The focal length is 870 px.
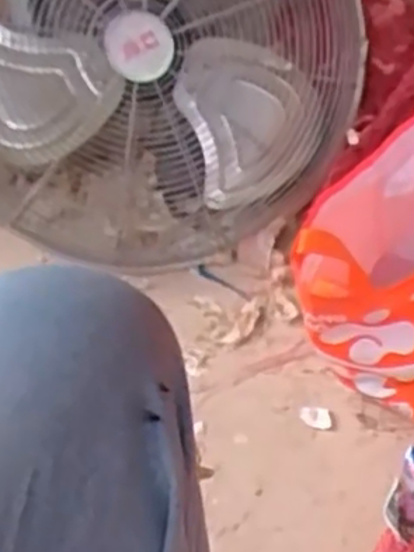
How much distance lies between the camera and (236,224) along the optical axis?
1.17 m

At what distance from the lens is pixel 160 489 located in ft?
1.25

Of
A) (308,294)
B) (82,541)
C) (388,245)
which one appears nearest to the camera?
(82,541)

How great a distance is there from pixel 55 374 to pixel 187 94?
78.6 centimetres

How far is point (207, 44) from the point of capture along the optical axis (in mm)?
1055

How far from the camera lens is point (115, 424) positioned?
370 millimetres

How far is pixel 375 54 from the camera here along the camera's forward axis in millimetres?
1105

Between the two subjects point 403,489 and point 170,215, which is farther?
point 170,215

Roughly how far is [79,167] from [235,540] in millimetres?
724

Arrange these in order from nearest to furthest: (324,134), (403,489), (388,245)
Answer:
1. (403,489)
2. (388,245)
3. (324,134)

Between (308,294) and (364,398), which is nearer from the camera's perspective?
(308,294)

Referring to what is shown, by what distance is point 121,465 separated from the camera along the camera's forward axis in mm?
369

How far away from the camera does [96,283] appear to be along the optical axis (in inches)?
15.85

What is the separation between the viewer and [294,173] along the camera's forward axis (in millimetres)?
1091

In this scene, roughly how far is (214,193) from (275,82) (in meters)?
0.16

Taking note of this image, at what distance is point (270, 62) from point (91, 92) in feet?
0.72

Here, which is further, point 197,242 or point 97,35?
point 197,242

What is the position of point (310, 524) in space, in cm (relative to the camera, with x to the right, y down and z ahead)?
(9.8, 23.6, 81.0)

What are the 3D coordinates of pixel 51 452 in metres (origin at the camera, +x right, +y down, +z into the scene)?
(-0.063, 0.072, 0.356)

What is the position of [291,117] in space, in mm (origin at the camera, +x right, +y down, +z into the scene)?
(107, -199, 1095)

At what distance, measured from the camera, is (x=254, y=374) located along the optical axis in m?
0.99

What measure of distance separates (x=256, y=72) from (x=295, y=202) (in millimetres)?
176

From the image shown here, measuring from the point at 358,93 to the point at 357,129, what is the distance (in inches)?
2.03
